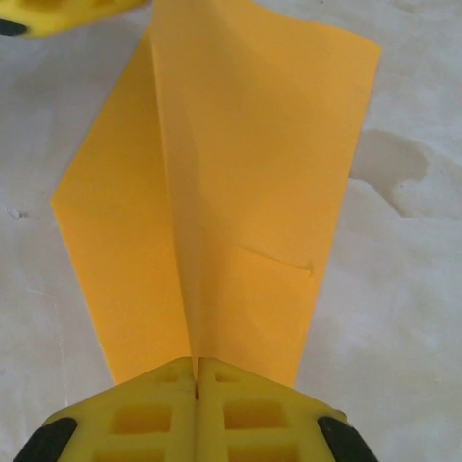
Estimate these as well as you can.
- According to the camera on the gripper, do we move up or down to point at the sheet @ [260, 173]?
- up
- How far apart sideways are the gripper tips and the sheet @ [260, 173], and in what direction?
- 0.9 inches right
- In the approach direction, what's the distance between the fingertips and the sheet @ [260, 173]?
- 2.3 inches
